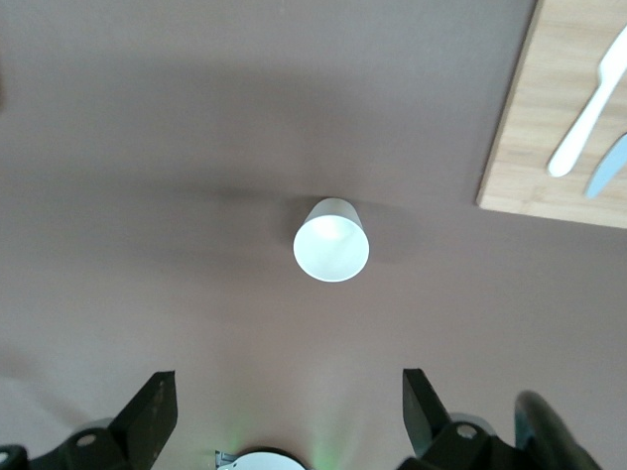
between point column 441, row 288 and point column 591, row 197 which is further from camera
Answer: point column 441, row 288
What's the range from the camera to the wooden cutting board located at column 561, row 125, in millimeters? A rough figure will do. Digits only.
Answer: 387
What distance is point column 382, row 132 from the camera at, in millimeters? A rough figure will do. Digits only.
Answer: 417
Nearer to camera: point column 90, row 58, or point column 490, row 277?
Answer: point column 90, row 58
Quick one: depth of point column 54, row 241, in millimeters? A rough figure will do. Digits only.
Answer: 515
